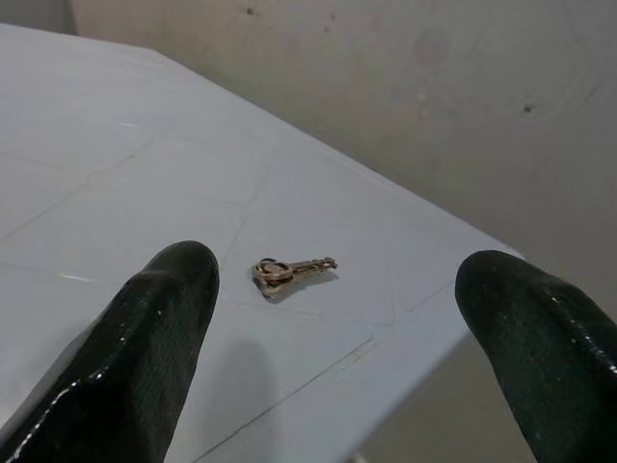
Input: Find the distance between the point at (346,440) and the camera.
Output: 15.8 centimetres
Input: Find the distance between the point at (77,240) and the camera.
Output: 21.8 centimetres
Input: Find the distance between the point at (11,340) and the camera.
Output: 15.5 centimetres
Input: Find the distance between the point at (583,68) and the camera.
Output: 47.0 centimetres
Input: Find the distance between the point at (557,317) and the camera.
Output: 6.9 centimetres
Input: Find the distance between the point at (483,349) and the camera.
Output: 9.1 centimetres
